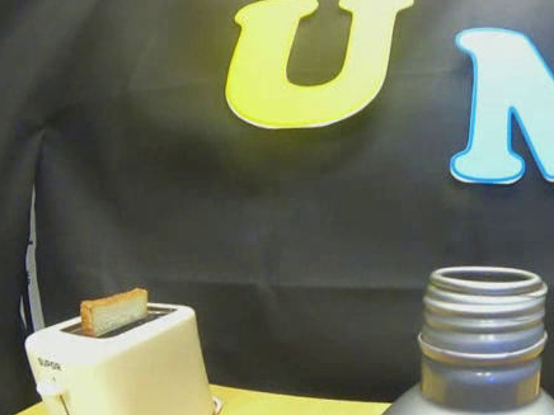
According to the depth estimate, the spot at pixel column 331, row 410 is 476mm from the camera.
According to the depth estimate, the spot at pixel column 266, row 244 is 616mm from the camera.
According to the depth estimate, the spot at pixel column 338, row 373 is 561mm from the camera.
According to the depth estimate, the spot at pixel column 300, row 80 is 637mm from the camera.
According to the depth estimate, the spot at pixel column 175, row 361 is 413mm from the camera.
